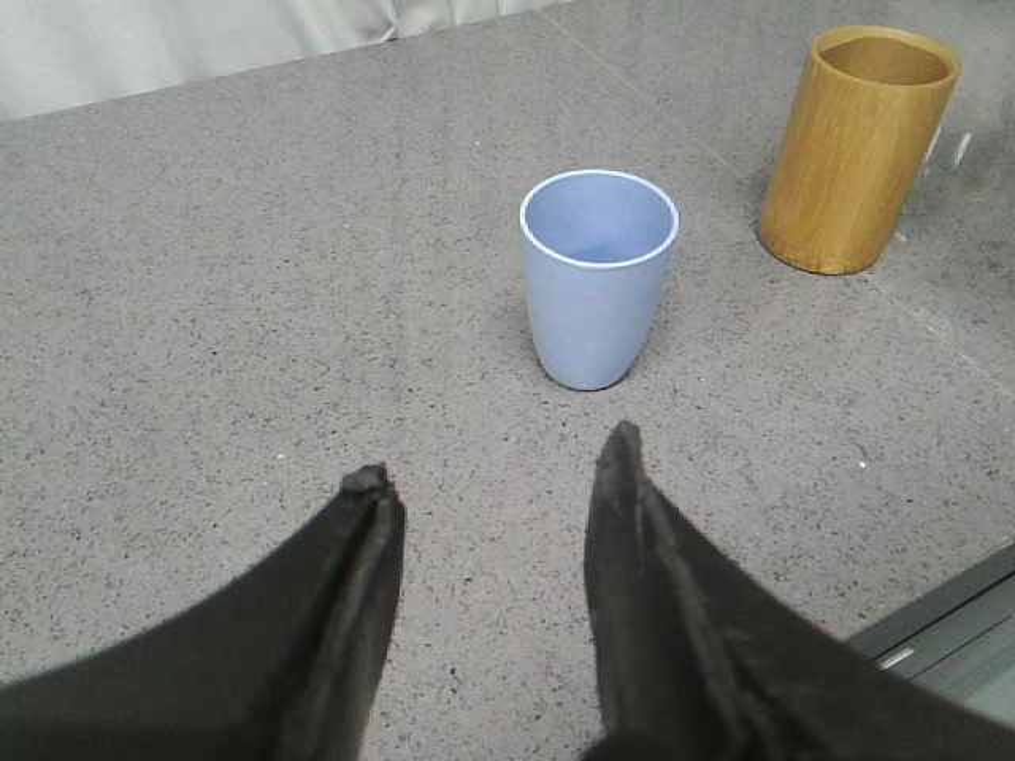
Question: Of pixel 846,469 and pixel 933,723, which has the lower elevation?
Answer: Pixel 846,469

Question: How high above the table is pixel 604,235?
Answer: 2.7 in

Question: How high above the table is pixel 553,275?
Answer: 3.6 in

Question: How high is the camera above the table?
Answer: 13.3 in

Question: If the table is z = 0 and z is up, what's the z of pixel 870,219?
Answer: 1.7 in

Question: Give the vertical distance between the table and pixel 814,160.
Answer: 3.0 in

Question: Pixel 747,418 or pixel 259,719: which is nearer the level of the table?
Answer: Pixel 747,418

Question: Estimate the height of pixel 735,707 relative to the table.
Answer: 10.4 in

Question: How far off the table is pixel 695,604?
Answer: 10.3 in

